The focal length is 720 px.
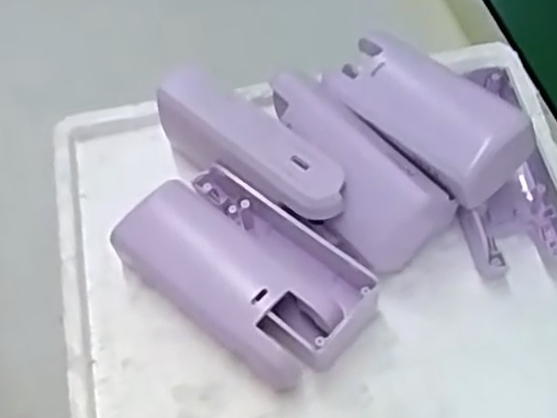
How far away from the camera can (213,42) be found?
571mm

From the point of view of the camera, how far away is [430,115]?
0.336m

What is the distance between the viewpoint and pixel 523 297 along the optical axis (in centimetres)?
33.0

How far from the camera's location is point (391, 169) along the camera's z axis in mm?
313

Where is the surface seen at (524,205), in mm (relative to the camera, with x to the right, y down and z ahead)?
(120, -1, 347)

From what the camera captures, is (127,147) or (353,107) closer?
(353,107)

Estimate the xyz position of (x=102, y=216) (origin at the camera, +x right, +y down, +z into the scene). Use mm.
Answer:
(-87, 5, 368)

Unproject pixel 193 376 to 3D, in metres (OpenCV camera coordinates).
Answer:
(-0.037, 0.074, 0.315)

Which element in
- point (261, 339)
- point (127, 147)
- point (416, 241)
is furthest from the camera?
point (127, 147)

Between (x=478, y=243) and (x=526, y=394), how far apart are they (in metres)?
0.072

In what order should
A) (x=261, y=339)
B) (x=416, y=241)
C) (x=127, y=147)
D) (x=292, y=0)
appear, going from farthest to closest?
(x=292, y=0) > (x=127, y=147) > (x=416, y=241) > (x=261, y=339)

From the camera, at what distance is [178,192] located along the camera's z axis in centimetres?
33.9

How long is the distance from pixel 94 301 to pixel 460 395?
6.83 inches

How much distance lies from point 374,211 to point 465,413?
9.6 centimetres

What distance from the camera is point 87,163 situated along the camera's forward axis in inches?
15.25

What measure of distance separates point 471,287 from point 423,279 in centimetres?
2.3

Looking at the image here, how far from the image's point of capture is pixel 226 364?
0.316 m

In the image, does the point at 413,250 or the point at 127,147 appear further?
the point at 127,147

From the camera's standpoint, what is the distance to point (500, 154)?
312mm

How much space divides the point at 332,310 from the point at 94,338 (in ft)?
0.360

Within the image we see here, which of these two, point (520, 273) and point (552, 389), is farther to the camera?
point (520, 273)

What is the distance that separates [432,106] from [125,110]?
0.533ft

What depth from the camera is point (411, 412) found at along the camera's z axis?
30.0cm
